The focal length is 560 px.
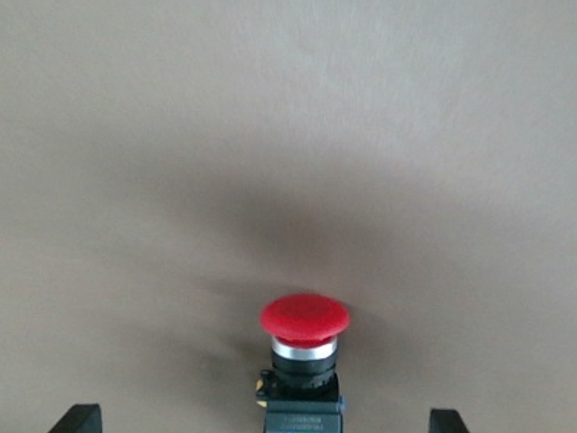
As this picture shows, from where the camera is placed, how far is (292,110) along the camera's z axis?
0.801ft

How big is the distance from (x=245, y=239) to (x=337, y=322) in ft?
0.19

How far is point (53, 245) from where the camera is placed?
26.5 centimetres

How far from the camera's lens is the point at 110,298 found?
0.878ft

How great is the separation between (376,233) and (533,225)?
0.07 meters

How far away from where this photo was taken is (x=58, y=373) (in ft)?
0.91

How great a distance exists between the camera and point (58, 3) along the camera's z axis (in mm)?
245

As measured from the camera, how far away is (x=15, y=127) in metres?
0.26

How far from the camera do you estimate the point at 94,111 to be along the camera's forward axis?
25.2 centimetres

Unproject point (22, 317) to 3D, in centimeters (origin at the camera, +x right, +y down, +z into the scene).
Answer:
(-12.9, 4.9, 27.3)

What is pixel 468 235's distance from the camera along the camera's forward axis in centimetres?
24.6

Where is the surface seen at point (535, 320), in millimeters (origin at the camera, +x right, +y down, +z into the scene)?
(113, 48, 250)

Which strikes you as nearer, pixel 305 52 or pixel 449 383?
pixel 305 52

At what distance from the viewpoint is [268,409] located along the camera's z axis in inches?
9.39

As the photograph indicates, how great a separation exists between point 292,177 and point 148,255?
0.08m

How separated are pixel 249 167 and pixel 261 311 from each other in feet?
0.22

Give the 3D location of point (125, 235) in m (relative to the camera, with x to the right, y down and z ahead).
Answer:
(-0.075, 0.009, 0.261)

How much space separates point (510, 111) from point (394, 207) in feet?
0.21

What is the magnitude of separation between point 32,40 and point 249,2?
99 millimetres
